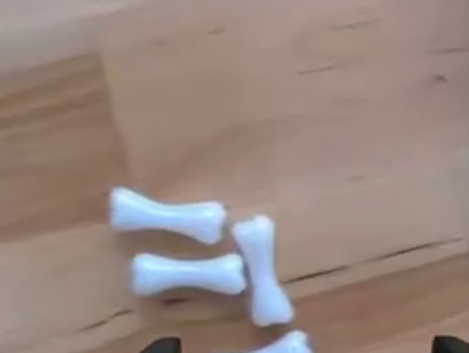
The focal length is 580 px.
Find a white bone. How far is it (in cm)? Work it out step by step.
Position in the image: (196, 219)
Endpoints: (111, 208), (223, 224)
Apparent size = sqrt((223 - 111)**2 + (224 - 208)**2) = 113 px
Real size ~ 2.6 cm
Depth = focal length * real size / apparent size = 580 * 2.6 / 113 = 13.3 cm
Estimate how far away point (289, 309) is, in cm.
13.8
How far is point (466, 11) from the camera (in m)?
0.130
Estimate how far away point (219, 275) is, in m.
0.135
